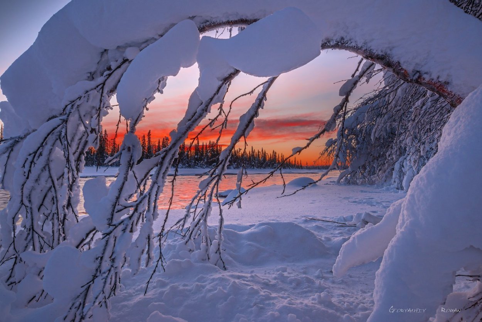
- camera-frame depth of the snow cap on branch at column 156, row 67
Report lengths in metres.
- About 1.19 m.
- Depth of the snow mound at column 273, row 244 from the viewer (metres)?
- About 3.38 m.
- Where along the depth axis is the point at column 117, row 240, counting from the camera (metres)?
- About 1.36 m.
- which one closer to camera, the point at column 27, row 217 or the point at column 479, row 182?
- The point at column 479, row 182.
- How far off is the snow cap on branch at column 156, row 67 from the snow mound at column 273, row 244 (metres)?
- About 2.71 m.
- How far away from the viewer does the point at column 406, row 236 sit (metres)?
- About 1.09 m.
